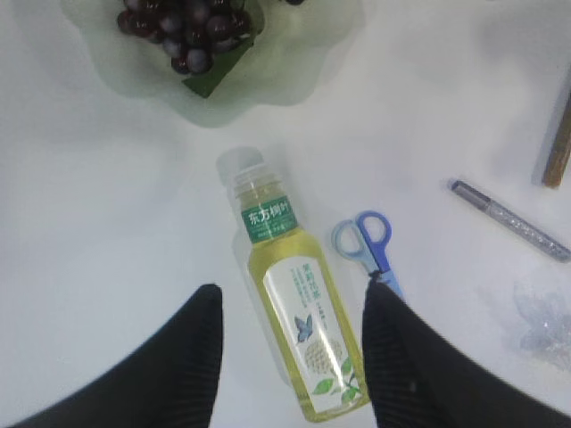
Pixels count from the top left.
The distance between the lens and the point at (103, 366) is 37 cm.
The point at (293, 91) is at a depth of 35 cm.
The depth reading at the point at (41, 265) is 37 cm.
